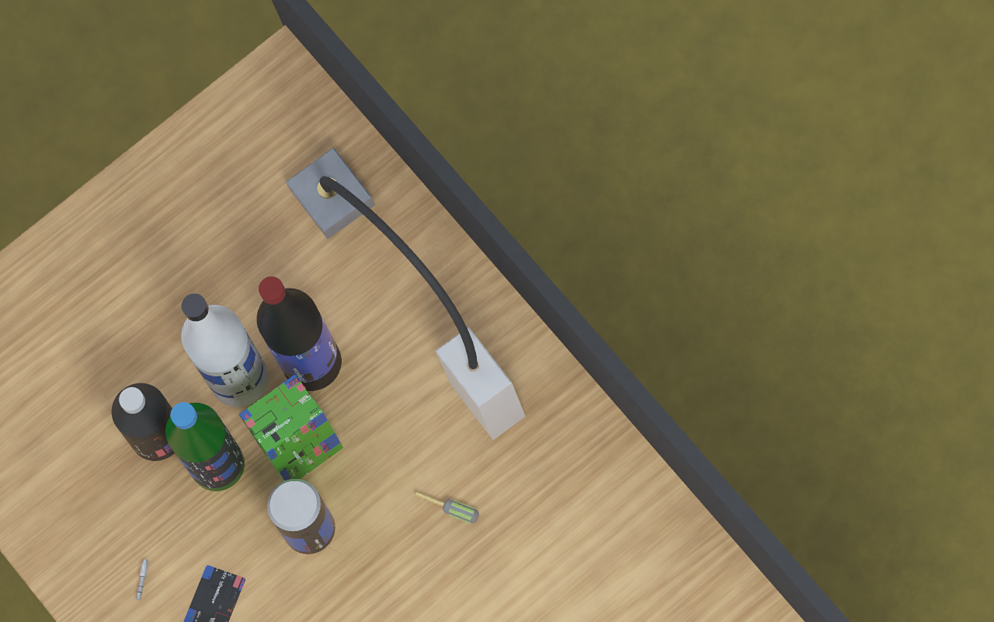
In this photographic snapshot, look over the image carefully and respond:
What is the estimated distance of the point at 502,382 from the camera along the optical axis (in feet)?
15.93

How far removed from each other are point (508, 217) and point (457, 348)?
1.08 meters

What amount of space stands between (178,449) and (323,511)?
7.63 inches

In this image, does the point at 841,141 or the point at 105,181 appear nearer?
the point at 105,181

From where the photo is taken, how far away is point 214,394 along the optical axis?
198.08 inches

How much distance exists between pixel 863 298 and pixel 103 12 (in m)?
1.25

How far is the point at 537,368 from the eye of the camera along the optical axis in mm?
5011

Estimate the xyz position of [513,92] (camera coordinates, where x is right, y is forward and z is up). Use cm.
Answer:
(2.5, 599.4, 32.7)

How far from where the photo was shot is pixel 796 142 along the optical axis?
5.92 metres

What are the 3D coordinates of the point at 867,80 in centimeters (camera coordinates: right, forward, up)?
(55.2, 593.2, 34.3)

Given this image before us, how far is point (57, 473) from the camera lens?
5.04m

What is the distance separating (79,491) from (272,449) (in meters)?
0.32

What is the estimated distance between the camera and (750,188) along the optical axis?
19.365 feet

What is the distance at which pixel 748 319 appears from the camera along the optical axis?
19.163 ft

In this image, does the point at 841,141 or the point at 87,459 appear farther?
the point at 841,141

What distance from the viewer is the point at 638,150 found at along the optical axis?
594.2cm

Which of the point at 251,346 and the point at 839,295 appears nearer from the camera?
the point at 251,346

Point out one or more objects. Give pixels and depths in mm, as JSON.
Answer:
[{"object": "screwdriver", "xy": [454, 508], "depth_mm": 4948}]
